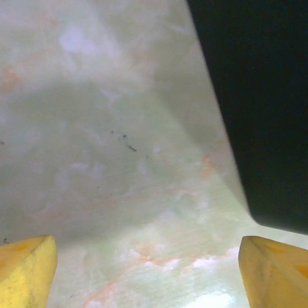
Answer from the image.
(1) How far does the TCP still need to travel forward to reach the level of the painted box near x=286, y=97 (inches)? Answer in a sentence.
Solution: Only counting the approach direction, the painted box near x=286, y=97 is forward of the fingertip plane by 1.9 inches.
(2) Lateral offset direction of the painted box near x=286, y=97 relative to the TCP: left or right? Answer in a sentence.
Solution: For alignment with the painted box near x=286, y=97, the direction of travel is right.
